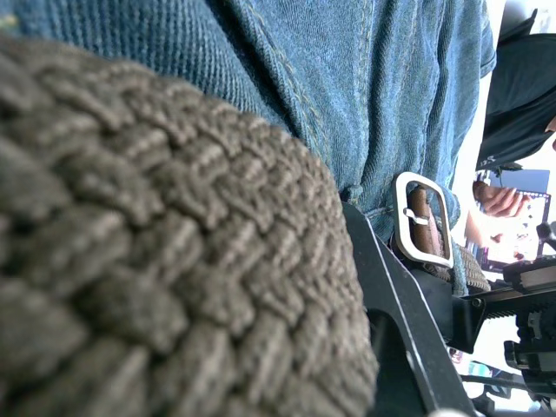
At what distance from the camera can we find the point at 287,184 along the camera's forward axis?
0.063 metres

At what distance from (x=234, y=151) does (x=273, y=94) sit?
35mm

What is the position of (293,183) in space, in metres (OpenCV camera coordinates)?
(0.003, -0.004, 0.063)

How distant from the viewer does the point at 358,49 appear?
12.1cm

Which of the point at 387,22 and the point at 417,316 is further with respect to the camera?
the point at 387,22

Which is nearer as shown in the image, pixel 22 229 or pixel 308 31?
pixel 22 229

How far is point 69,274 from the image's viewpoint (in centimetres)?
3.9

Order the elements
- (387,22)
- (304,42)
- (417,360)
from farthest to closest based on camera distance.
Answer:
(387,22) → (304,42) → (417,360)

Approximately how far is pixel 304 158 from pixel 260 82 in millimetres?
28

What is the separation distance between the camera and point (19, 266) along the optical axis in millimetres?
37

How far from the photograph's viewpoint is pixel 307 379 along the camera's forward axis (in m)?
0.047

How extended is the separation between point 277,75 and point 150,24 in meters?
0.031

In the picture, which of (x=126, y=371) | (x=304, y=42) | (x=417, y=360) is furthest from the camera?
(x=304, y=42)

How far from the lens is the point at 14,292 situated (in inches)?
1.40

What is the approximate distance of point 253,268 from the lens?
50 millimetres

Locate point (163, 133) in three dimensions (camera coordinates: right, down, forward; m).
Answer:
(-0.017, -0.011, 0.052)

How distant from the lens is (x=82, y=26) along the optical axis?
0.202ft

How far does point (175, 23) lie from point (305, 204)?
0.141 ft

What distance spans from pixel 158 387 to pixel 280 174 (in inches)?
1.52

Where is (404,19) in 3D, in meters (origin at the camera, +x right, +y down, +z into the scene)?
(0.054, -0.080, 0.145)

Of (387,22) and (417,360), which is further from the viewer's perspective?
(387,22)

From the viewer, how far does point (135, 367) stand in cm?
3.8
